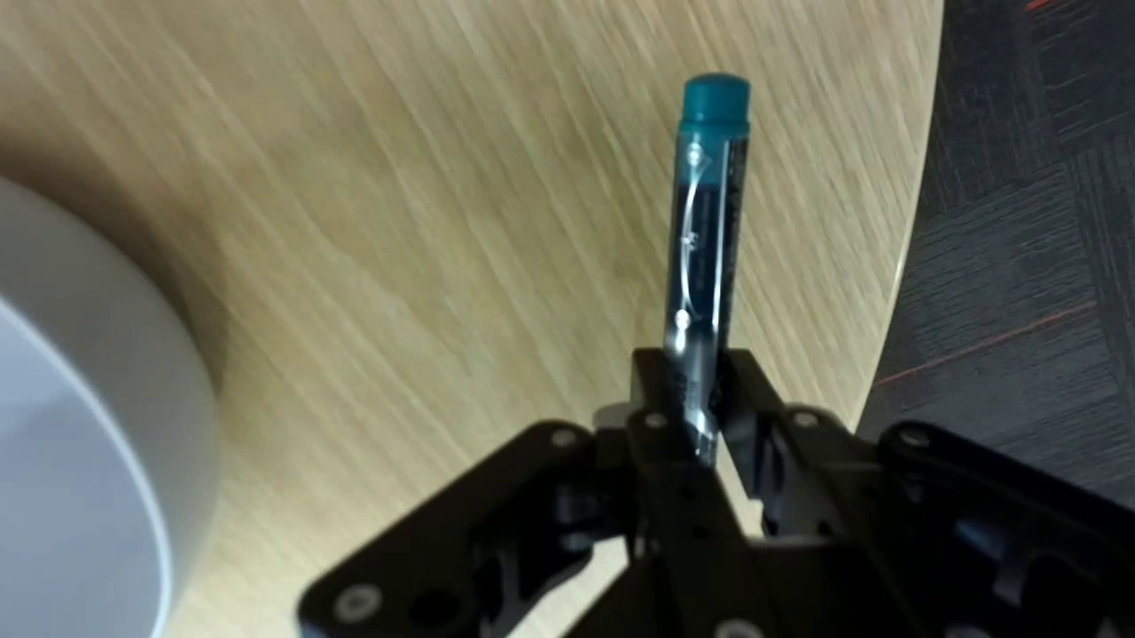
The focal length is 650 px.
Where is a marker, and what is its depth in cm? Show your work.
Pixel: (711, 147)
Opposite edges: (669, 264), (733, 271)
Size in the image = √((733 - 669)² + (271 - 264)²) = 64 px
Real size ≈ 1.4 cm
Distance = focal length · real size / size in the image = 650 · 1.4 / 64 = 14.2 cm
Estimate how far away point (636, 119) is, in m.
0.167
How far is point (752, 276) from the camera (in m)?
0.184
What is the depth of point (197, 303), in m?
0.197
